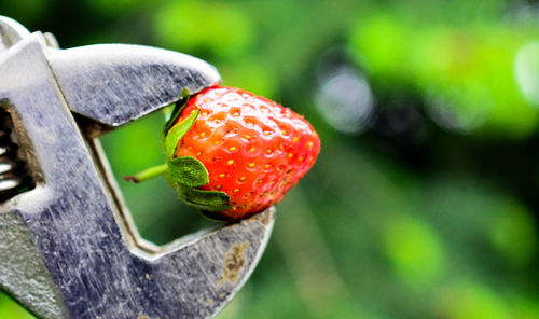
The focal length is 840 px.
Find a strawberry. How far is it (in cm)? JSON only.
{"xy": [235, 151], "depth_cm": 19.2}
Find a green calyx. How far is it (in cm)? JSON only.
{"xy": [184, 165], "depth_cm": 18.9}
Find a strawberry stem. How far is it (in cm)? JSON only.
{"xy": [148, 174], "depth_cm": 19.9}
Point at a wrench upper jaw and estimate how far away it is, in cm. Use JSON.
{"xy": [125, 81], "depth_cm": 18.9}
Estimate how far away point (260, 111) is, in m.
0.20
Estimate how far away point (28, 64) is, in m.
0.18
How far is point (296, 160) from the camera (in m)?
0.20
